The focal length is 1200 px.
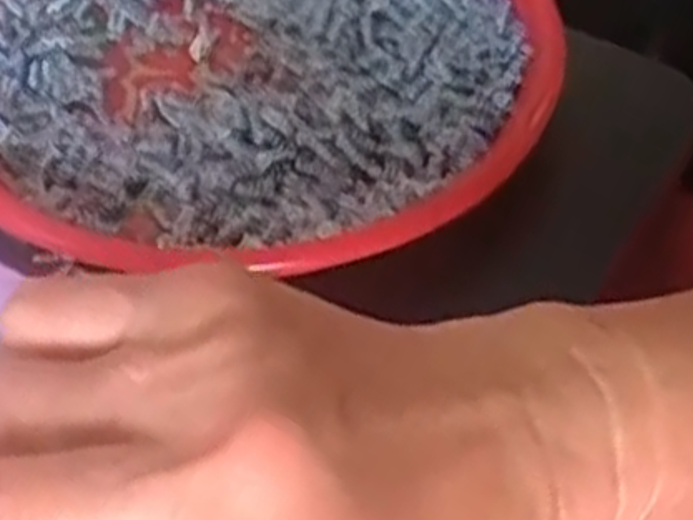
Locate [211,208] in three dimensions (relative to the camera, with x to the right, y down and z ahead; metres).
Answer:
(-0.047, -0.018, 0.418)

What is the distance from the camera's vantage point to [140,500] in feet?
0.630

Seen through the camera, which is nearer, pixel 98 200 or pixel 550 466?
pixel 550 466

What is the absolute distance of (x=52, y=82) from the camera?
1.541 feet

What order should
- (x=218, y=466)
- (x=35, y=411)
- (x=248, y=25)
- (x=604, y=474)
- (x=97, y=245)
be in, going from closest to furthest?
(x=218, y=466) < (x=35, y=411) < (x=604, y=474) < (x=97, y=245) < (x=248, y=25)

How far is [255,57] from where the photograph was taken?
1.572ft

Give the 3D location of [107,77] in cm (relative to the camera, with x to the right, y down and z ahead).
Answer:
(-9.4, -7.1, 47.5)

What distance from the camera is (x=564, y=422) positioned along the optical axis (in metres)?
0.239

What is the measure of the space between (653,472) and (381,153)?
21.2 centimetres

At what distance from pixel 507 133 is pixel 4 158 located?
18.0cm

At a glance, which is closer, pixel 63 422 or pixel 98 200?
pixel 63 422

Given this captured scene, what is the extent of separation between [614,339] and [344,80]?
0.222 m

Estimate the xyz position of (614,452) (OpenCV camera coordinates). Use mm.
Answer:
(55, 40, 244)

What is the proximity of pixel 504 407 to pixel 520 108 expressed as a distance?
0.222 meters

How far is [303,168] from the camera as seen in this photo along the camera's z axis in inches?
17.12

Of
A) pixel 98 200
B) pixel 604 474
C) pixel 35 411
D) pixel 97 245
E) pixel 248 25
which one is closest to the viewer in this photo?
pixel 35 411

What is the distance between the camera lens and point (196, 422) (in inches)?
7.75

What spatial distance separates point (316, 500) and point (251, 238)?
22.4cm

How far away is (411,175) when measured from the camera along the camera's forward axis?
1.412ft

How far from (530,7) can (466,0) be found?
0.026 meters

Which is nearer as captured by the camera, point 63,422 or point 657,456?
point 63,422

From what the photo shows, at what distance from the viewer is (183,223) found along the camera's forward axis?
1.359 ft

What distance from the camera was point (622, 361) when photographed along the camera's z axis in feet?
0.842
